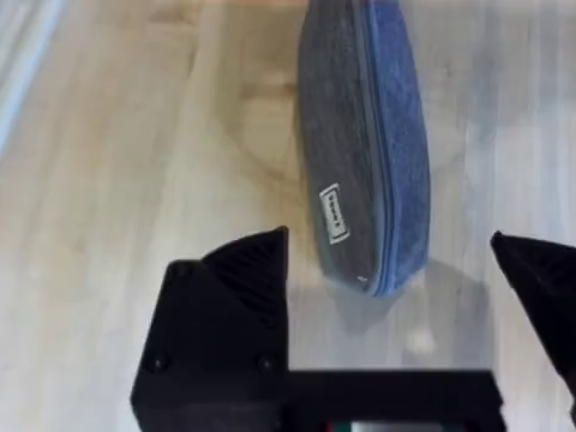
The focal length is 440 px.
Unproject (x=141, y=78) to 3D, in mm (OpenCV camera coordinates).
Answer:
(-126, -118, 377)

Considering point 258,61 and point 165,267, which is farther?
point 258,61

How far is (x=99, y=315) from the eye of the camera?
0.33 m

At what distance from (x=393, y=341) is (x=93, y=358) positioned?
0.714 feet

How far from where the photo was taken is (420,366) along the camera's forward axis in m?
0.30

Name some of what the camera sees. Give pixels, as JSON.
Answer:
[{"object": "bag", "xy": [365, 143]}]

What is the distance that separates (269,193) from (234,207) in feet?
0.10

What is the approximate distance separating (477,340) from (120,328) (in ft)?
0.84

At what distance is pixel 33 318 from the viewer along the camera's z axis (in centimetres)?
32.8

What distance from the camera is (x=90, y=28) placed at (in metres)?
0.40

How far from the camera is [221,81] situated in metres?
0.37

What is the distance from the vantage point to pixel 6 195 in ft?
1.16

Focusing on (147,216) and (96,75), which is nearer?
(147,216)

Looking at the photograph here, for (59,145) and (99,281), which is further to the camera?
(59,145)

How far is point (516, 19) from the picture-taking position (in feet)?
1.24

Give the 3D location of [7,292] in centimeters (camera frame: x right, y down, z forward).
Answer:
(-21.4, 5.8, 33.5)

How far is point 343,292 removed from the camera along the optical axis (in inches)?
12.61

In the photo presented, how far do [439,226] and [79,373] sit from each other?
0.29 m
